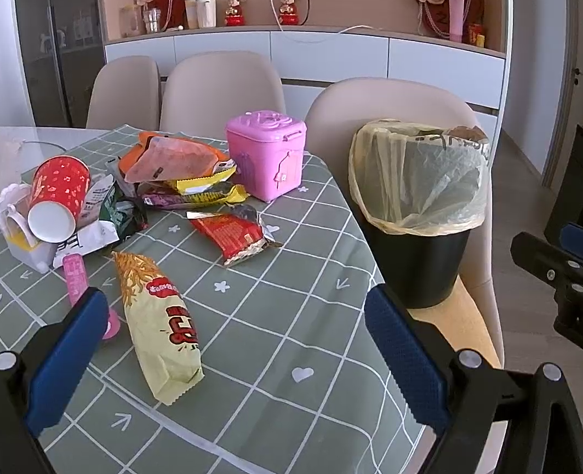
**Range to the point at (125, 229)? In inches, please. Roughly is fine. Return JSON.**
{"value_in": 13}

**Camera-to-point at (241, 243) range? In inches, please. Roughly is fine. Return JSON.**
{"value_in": 13}

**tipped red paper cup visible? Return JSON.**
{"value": true}

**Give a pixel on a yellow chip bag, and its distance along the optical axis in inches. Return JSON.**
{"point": [162, 323], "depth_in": 9}

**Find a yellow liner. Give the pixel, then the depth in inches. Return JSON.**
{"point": [419, 203], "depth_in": 17}

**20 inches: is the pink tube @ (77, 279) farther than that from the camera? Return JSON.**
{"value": false}

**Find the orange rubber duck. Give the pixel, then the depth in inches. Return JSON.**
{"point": null, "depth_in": null}

